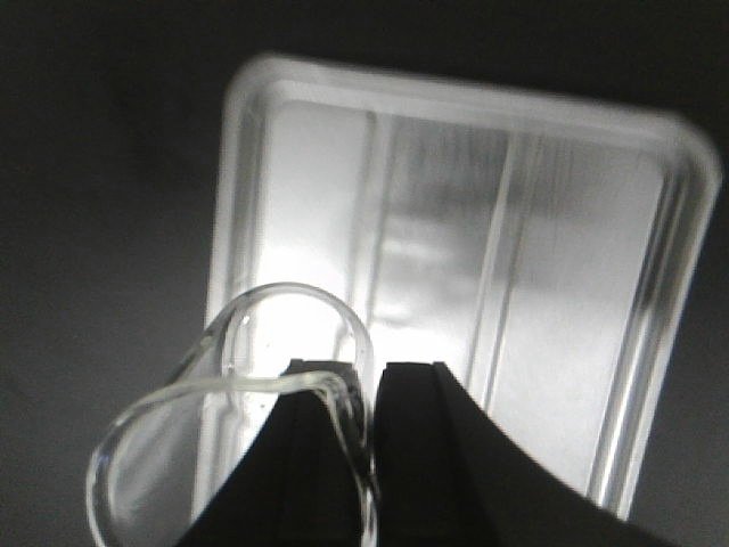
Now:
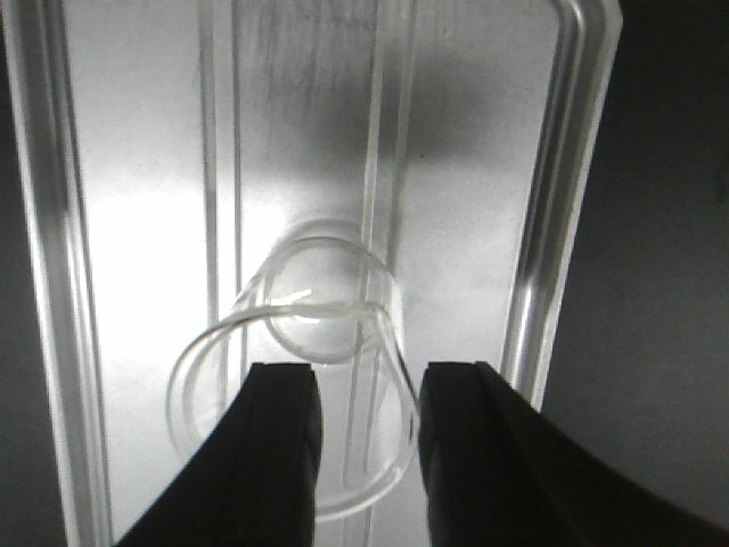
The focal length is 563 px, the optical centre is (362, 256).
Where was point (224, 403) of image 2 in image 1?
hidden
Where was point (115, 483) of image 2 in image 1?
hidden
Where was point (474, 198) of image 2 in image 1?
[576, 318]
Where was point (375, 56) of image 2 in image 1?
[500, 188]
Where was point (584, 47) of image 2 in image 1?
[689, 200]
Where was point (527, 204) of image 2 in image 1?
[627, 330]
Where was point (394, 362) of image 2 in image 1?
hidden
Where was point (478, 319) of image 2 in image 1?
[570, 433]
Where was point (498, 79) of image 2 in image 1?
[607, 218]
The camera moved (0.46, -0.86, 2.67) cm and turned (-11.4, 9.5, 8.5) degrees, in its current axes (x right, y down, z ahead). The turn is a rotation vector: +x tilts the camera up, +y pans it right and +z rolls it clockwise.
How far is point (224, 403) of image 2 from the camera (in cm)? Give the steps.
Same point in image 1: hidden, so can't triangulate
Depth by eye ≈ 18.4 cm
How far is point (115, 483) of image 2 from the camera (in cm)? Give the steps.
Same point in image 1: hidden, so can't triangulate
Depth by eye ≈ 19.3 cm
